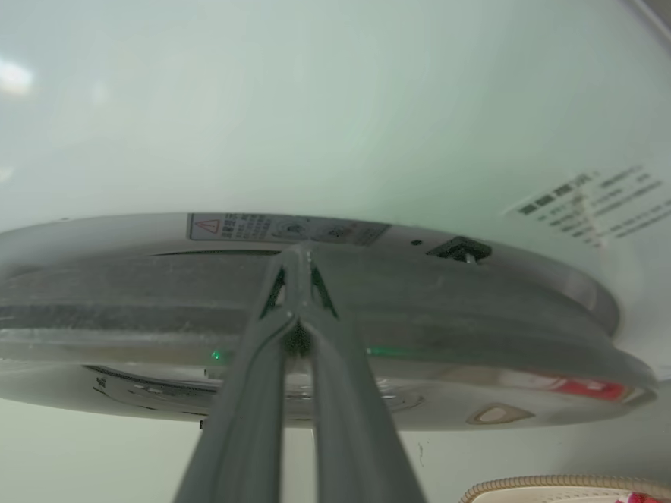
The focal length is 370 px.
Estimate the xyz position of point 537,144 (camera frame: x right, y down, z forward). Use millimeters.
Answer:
(55, -29, 107)

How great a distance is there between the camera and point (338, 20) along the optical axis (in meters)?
0.072

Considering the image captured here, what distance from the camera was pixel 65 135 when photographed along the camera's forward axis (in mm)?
90

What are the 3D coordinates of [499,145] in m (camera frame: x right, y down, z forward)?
(0.044, -0.029, 0.106)

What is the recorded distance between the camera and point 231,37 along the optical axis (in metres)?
0.073

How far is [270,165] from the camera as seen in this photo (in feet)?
0.346

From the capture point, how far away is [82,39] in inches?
2.71

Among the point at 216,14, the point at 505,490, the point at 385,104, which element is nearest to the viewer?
the point at 216,14

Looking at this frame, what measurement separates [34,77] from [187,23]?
40 mm

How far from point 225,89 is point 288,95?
15 mm

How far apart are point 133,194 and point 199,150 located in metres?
0.032

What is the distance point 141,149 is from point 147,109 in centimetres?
1.5

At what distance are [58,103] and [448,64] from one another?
0.300ft

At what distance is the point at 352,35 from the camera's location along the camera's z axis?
0.246 feet

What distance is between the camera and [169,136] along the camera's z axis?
93 millimetres

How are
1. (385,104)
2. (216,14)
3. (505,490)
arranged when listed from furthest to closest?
(505,490) → (385,104) → (216,14)

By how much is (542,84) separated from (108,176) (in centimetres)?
11.8

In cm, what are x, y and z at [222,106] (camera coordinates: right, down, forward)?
(-2.7, -3.5, 8.7)

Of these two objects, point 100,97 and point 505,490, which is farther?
point 505,490

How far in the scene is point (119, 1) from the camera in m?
0.064

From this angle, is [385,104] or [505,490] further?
[505,490]

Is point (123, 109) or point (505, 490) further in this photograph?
point (505, 490)

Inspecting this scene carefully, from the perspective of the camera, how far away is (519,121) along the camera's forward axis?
10.0 centimetres
